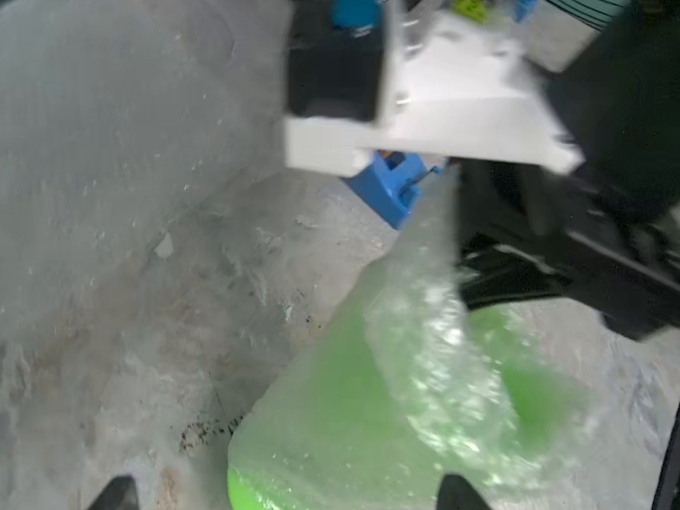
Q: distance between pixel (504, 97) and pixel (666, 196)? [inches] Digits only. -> 2.2
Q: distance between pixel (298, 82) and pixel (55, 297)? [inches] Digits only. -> 11.7
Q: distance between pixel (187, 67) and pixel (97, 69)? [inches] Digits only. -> 3.4
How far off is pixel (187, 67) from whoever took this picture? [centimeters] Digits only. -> 45.7
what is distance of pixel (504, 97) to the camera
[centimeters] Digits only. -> 15.3
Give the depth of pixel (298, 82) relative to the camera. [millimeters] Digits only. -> 142
